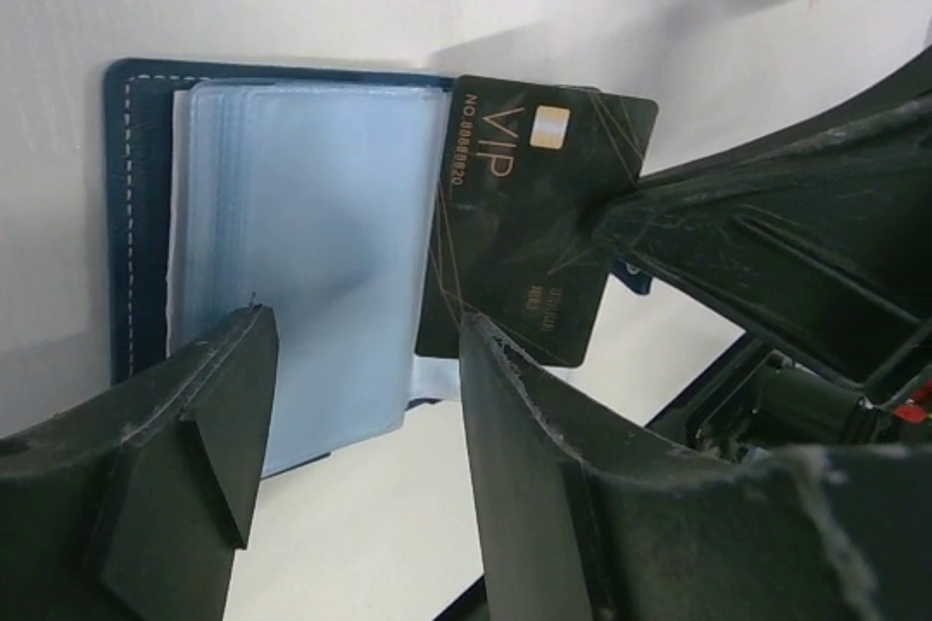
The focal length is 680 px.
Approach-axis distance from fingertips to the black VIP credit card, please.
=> 5.2 cm in the pointing direction.
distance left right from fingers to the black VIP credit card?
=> Best guess: 4.4 cm to the right.
